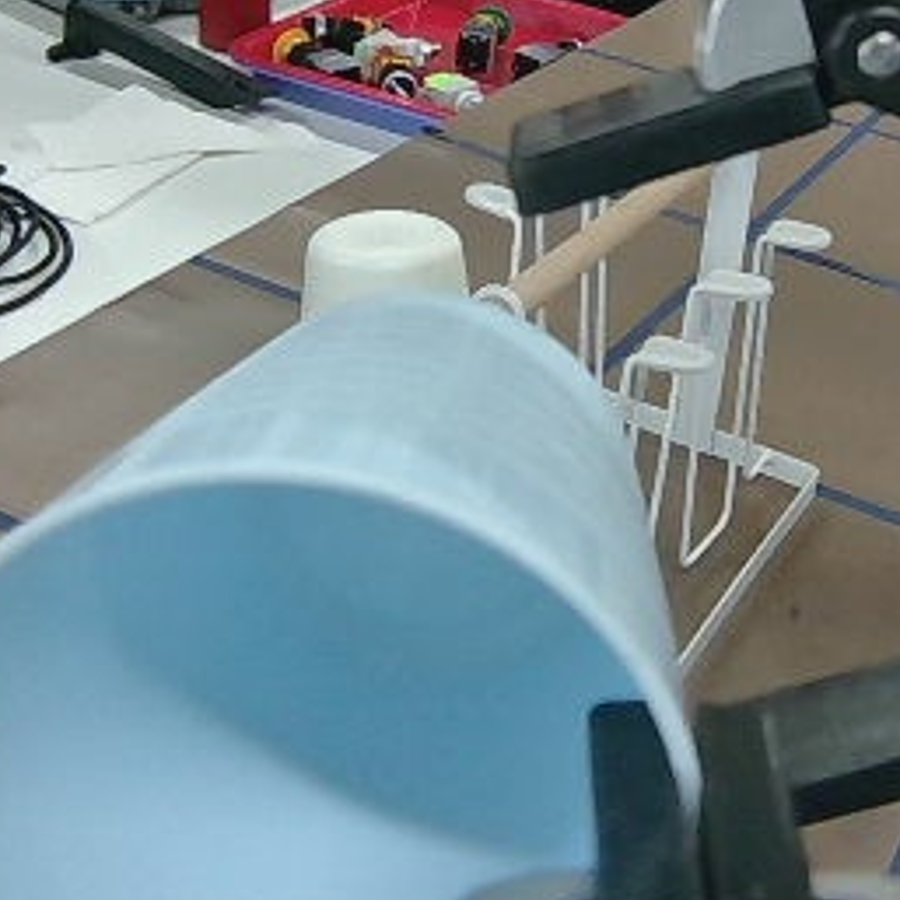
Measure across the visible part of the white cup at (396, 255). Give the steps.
True span: about 5.7 cm
Edge pixels: (306, 268), (459, 247)
Span in the image = sqrt((459 - 306)^2 + (268 - 247)^2) = 154 px
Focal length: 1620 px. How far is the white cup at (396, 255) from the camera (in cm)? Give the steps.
Distance from the camera = focal length * true span / span in the image = 1620 * 5.7 / 154 = 60.0 cm
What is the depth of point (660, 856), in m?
0.128
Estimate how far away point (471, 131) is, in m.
1.120
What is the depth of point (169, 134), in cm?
123.8
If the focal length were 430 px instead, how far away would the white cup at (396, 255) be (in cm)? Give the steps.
Distance from the camera = focal length * true span / span in the image = 430 * 5.7 / 154 = 15.9 cm
